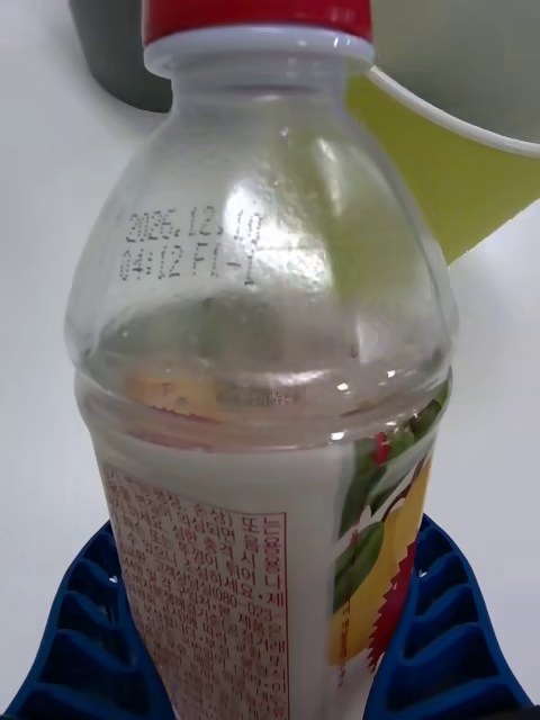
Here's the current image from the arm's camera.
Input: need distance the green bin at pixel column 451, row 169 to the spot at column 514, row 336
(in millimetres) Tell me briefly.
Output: ~285 millimetres
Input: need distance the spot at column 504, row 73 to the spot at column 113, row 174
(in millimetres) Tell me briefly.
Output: ~334 millimetres
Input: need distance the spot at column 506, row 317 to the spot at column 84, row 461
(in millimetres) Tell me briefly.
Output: ~410 millimetres
